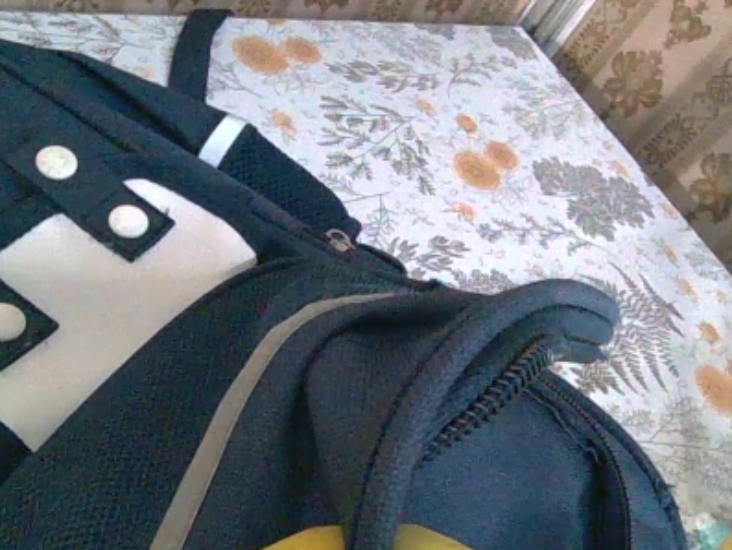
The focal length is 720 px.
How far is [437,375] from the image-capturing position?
3.67 inches

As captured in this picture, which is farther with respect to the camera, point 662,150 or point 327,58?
point 662,150

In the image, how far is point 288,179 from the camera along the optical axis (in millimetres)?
351

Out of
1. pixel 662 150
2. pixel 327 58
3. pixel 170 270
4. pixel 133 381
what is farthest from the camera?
pixel 662 150

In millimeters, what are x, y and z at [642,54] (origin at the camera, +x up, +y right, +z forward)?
(220, 277, 729)

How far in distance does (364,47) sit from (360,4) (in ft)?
0.235

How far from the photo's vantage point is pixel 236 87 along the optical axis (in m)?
0.486

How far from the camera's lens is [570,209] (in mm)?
577

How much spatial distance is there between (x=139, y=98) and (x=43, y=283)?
134 mm

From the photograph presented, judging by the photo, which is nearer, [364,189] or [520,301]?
[520,301]

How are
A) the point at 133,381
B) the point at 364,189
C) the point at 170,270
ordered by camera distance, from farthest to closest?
the point at 364,189, the point at 170,270, the point at 133,381

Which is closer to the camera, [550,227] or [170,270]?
[170,270]

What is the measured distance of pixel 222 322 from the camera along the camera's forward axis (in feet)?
0.755

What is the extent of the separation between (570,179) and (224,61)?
0.297 m

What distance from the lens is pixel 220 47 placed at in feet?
1.656

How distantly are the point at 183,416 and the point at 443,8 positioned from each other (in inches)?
23.79

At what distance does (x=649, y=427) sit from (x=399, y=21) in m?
0.432

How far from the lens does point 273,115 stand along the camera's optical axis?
485mm

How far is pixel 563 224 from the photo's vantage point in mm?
561

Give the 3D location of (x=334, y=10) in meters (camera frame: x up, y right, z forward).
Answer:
(0.228, -0.027, 0.626)

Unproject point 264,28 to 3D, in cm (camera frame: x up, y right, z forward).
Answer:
(18.4, -7.6, 54.2)

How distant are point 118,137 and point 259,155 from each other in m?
0.079

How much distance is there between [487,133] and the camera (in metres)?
0.592
